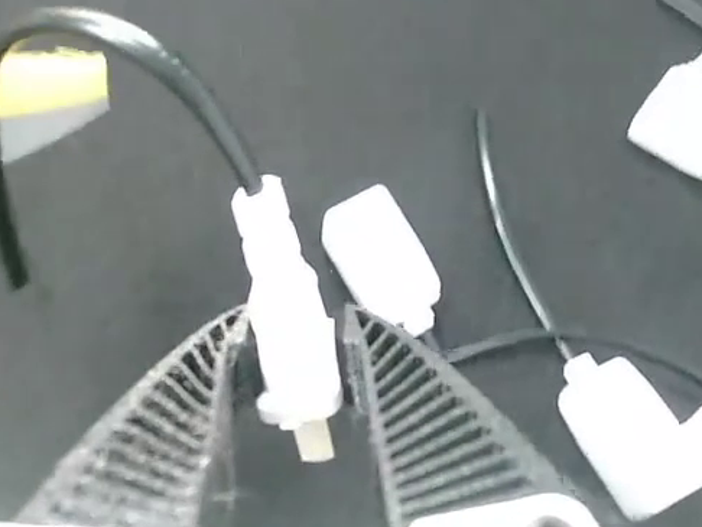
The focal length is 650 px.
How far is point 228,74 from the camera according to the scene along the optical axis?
0.290 m

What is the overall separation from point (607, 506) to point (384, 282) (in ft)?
0.366

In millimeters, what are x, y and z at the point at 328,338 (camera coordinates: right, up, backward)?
(-4, -14, -124)

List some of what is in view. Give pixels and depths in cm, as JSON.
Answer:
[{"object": "white block", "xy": [383, 260], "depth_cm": 24.6}]

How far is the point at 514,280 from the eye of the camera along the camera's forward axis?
26.3cm

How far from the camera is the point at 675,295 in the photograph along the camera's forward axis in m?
0.264

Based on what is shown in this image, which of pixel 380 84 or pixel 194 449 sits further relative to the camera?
pixel 380 84

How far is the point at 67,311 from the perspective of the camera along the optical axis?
250 mm

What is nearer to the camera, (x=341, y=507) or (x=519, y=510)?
(x=519, y=510)

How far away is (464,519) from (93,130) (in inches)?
9.73

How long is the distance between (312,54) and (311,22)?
0.059 feet

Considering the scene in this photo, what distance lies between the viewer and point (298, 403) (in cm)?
12.1

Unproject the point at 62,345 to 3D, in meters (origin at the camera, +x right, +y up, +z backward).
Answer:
(-0.106, -0.030, -0.245)

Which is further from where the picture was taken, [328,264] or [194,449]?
[328,264]

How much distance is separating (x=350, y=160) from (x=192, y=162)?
6.6 cm

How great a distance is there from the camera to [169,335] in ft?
0.816

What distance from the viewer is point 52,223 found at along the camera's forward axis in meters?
0.262

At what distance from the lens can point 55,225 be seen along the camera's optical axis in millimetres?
262
